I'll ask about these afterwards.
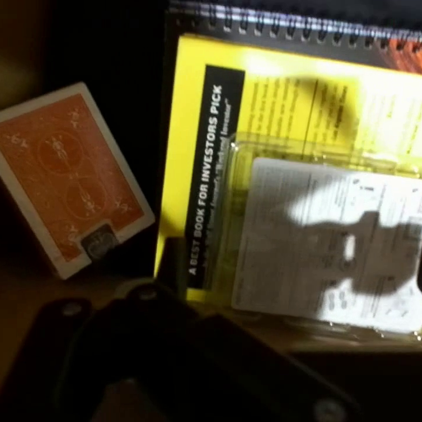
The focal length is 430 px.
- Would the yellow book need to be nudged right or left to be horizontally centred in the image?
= left
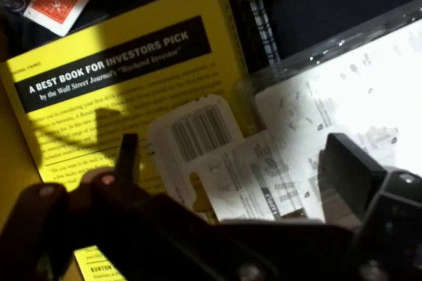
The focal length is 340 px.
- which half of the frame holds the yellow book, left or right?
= left
